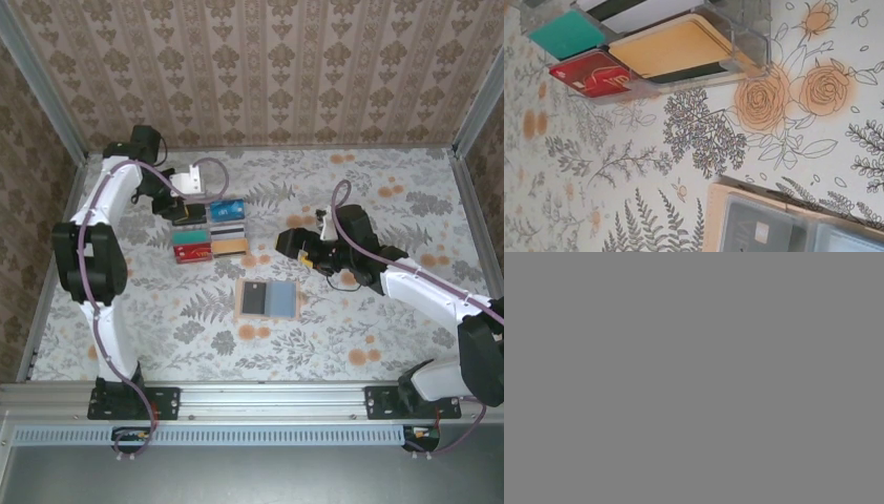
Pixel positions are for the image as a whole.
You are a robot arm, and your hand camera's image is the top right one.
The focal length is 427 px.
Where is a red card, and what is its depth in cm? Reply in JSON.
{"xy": [589, 74], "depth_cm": 33.6}
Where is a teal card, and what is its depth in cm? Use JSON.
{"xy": [567, 31], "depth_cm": 31.9}
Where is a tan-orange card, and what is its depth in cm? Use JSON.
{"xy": [671, 53], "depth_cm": 26.4}
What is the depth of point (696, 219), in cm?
29.2
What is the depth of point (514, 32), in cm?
58.6
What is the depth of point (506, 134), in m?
0.596
